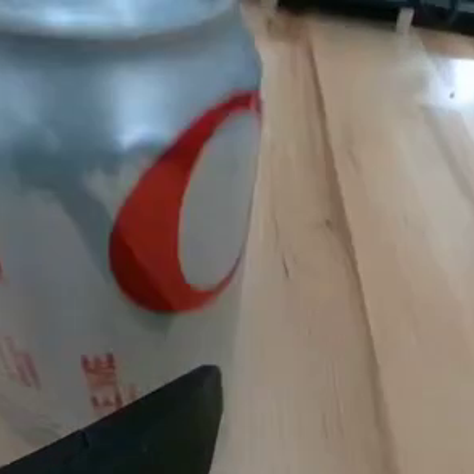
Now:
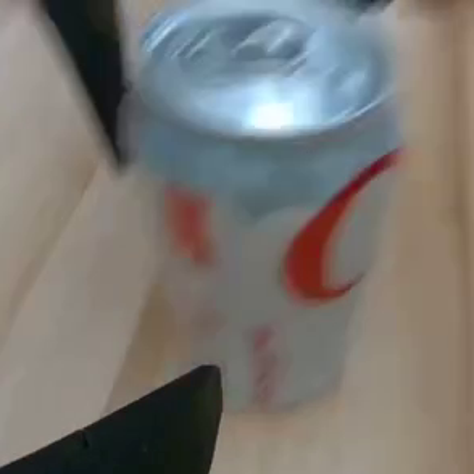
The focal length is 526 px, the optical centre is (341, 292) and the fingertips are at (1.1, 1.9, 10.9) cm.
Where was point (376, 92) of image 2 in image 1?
out of view
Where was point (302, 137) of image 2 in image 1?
[113, 36]
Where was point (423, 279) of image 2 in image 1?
[306, 294]
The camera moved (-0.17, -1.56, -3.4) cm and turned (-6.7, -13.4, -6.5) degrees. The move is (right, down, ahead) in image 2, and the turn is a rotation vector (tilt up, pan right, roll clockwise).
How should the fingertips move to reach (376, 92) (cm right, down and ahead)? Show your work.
Same point in image 1: out of view, so can't triangulate
Depth ≈ 10.3 cm
Right of the camera = (x − centre x) × depth ÷ focal length = (376 − 341) × 10.3 ÷ 526 = 0.7 cm
Down from the camera = (y − centre y) × depth ÷ focal length = (92 − 292) × 10.3 ÷ 526 = -3.9 cm
Offset = (right, down, depth) − fingertips = (0.7, -3.9, 10.3) − (1.1, 1.9, 10.9) = (-0.4, -5.8, -0.6) cm
Is that point where the fingertips would close? no
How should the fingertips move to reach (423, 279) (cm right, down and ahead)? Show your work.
Same point in image 1: (306, 294)
Lens distortion: small
Corrected for the turn = (306, 294) rotated by (6.7, 13.4, 6.5) degrees = (434, 235)
Disparity in y = 235 − 279 = -44 px
Pixels from centre = 235 − 292 = -57 px
Depth = (focal length × move down − pixels from centre × move ahead) ÷ disparity = (526 × (-1.56) − (-57) × (-3.4)) ÷ (-44) = (-820.56 − 193.8) ÷ (-44) = -1014.36 ÷ (-44) = 23.1 cm
Right of the camera = (x − centre x) × depth ÷ focal length = (423 − 341) × 23.1 ÷ 526 = 3.6 cm
Down from the camera = (y − centre y) × depth ÷ focal length = (279 − 292) × 23.1 ÷ 526 = -0.6 cm
Offset = (right, down, depth) − fingertips = (3.6, -0.6, 23.1) − (1.1, 1.9, 10.9) = (2.5, -2.5, 12.2) cm
Is that point where the fingertips would close? no
